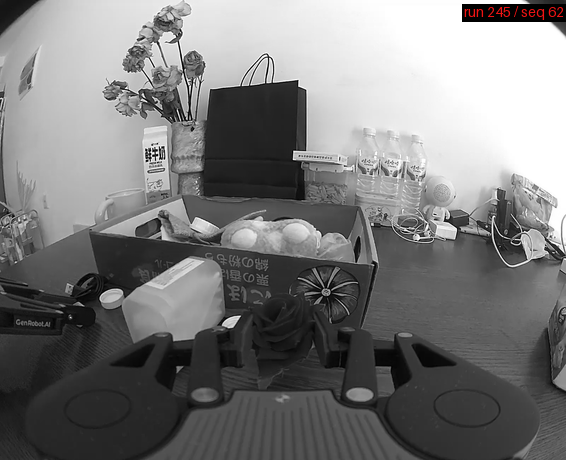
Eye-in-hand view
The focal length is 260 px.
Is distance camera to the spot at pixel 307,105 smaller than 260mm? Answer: No
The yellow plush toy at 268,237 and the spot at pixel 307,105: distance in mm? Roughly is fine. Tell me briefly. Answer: ~544mm
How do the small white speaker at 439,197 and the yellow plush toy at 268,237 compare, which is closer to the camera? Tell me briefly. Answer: I'd say the yellow plush toy.
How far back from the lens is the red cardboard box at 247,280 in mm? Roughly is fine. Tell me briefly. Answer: 230mm from the camera.
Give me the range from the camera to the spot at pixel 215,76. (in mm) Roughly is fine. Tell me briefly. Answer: Depth: 650mm.
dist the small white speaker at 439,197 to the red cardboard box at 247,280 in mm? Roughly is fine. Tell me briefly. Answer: It's about 565mm.
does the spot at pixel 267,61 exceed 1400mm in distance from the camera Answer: No
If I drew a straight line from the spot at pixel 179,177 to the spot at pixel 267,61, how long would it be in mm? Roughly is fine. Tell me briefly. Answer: Somewhere around 421mm.
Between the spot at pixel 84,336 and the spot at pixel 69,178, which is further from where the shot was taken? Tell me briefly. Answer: It's the spot at pixel 69,178.
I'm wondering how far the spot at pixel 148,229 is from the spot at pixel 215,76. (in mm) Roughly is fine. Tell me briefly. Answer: It comes to 578mm.
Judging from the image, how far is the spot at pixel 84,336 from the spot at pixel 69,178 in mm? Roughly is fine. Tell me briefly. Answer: Looks like 1295mm.
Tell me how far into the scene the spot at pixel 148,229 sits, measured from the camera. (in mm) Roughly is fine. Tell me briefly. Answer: Close to 375mm.
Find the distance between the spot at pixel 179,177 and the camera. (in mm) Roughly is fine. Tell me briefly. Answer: Roughly 692mm from the viewpoint.
